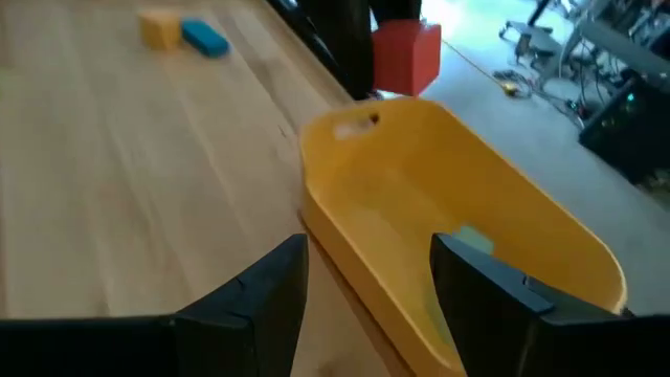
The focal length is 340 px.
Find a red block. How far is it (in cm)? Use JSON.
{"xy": [405, 38], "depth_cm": 16.7}
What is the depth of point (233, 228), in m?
0.257
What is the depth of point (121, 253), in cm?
22.3
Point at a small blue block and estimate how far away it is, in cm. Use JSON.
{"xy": [203, 38], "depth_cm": 38.8}
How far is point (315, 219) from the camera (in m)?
0.240
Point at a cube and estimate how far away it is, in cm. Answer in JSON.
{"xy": [159, 20], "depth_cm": 36.2}
